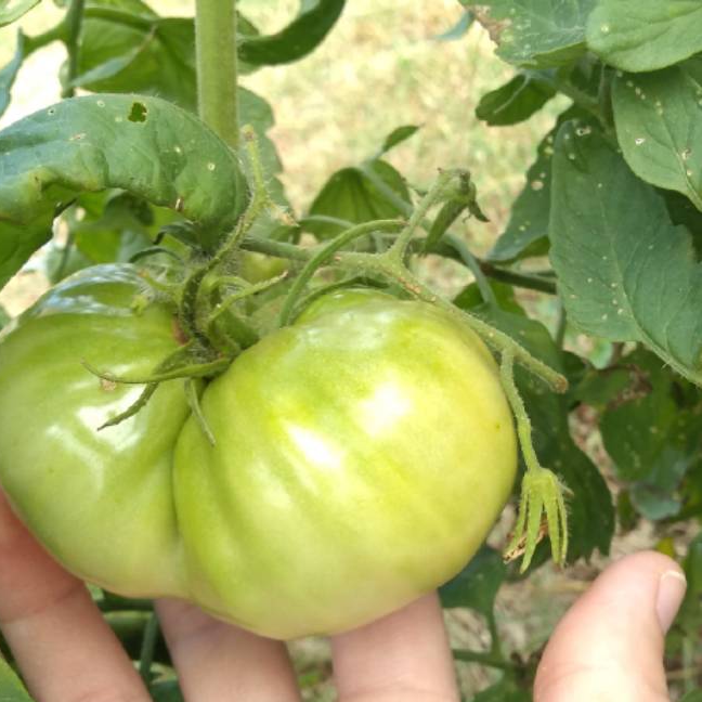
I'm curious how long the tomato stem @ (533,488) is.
around 4.2 cm
